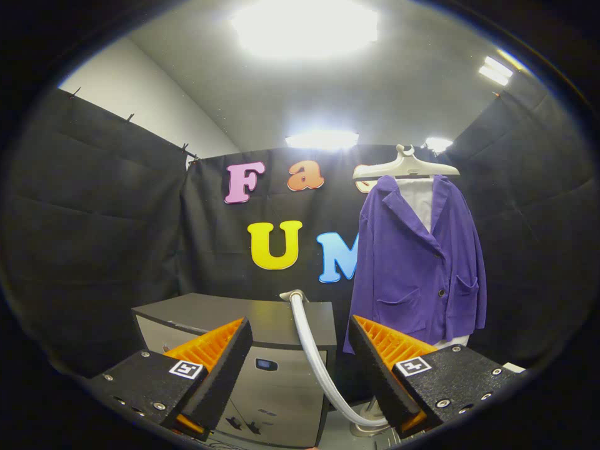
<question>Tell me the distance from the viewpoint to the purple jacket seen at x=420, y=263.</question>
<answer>18.4 in</answer>
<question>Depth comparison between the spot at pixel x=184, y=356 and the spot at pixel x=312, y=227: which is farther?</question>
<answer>the spot at pixel x=312, y=227</answer>
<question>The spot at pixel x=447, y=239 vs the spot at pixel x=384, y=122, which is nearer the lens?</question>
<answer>the spot at pixel x=447, y=239</answer>
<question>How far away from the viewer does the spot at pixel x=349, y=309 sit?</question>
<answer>35.3 in</answer>
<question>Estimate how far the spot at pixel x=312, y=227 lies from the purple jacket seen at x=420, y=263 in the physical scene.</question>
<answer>27.1 in</answer>
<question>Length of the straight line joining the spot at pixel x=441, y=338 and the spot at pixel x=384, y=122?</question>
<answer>126.4 in</answer>
